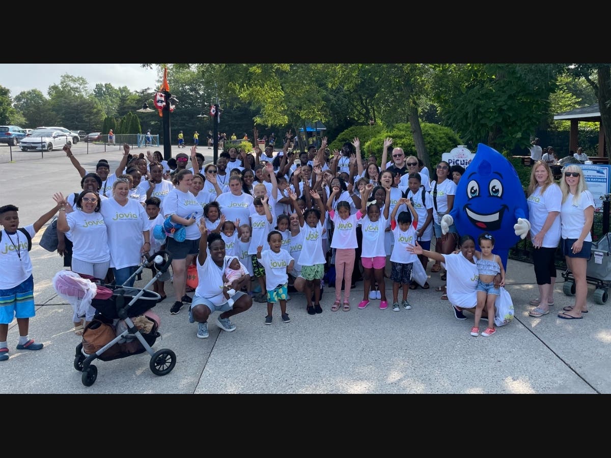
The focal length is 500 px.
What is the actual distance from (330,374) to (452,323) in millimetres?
1891

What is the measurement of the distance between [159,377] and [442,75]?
8.79 meters

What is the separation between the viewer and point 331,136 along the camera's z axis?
27000 millimetres

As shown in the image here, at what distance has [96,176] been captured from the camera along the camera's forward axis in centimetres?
625

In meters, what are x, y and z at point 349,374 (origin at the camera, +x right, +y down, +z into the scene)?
(0.40, 1.35, 4.66)

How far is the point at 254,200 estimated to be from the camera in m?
6.63

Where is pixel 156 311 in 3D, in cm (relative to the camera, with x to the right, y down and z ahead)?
(-191, 105, 640)

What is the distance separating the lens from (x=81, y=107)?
6806 cm

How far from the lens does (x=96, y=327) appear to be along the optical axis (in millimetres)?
4566

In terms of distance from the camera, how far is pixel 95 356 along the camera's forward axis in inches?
176

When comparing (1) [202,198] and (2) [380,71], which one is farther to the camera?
(2) [380,71]

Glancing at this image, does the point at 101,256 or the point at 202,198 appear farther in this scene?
the point at 202,198

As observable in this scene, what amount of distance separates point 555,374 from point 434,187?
327 centimetres

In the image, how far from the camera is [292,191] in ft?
23.5

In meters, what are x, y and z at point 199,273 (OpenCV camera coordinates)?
(-1.17, 0.49, 5.52)

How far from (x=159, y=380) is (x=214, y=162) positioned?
1684 cm

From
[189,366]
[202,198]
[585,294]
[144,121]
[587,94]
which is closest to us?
[189,366]

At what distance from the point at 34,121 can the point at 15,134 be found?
115ft

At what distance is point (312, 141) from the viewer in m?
30.8

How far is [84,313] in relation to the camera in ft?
15.3

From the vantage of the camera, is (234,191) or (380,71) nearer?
(234,191)

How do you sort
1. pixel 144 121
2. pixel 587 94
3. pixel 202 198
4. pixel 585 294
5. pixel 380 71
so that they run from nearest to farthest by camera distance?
pixel 585 294
pixel 202 198
pixel 380 71
pixel 587 94
pixel 144 121

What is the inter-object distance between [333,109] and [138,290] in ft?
71.6
